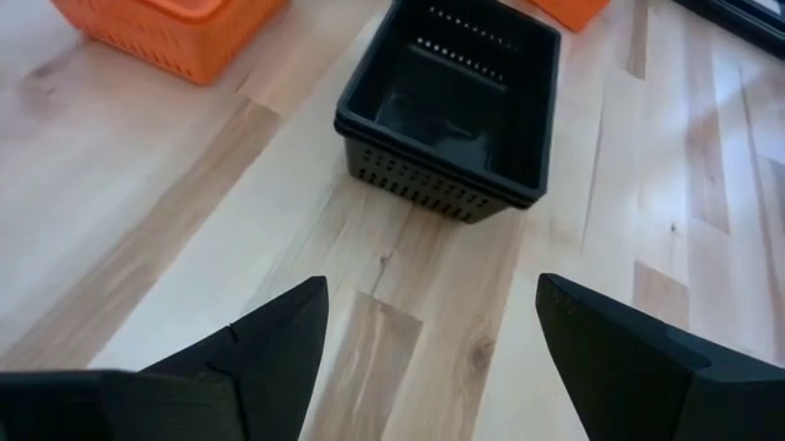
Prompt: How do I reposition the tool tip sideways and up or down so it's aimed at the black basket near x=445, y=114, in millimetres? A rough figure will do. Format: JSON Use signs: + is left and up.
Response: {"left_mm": -25, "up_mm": 32}

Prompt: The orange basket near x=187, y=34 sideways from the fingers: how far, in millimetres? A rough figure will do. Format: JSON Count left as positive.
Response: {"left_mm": 121}

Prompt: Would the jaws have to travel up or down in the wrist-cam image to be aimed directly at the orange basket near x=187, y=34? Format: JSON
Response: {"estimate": "up"}

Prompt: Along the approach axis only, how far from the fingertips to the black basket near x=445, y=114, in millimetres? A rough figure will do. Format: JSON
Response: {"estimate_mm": 200}

